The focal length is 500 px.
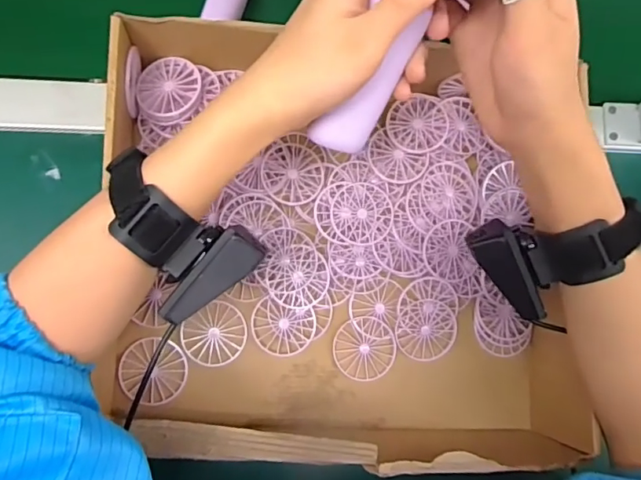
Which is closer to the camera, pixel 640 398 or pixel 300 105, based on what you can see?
pixel 300 105

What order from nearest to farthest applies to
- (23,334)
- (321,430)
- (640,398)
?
(23,334), (640,398), (321,430)

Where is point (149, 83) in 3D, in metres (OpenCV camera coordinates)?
(-0.131, -0.120, 0.383)

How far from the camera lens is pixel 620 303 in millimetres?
311

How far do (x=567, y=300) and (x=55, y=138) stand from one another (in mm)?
398

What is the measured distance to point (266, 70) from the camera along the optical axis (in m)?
0.265

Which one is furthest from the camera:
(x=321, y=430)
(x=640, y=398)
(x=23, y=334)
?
(x=321, y=430)

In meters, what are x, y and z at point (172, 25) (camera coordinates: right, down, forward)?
(-0.105, -0.151, 0.354)

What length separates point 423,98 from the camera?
42.8 centimetres

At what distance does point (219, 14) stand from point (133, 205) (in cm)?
21.5

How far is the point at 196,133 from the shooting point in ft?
0.891

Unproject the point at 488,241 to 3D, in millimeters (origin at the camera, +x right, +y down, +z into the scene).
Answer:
(110, 1, 331)

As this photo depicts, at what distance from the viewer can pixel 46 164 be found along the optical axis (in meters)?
0.391

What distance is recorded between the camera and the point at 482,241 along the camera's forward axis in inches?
13.14

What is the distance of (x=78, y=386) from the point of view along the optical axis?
0.830ft

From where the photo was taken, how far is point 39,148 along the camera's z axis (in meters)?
0.392

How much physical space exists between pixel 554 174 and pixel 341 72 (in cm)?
13.7

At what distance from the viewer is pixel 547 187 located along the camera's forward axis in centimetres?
30.0

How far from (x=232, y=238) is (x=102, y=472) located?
138mm

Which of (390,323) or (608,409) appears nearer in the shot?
(608,409)

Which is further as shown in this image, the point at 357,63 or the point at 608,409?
the point at 608,409

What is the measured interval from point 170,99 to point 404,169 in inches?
7.65

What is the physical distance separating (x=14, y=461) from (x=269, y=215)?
23.8 cm
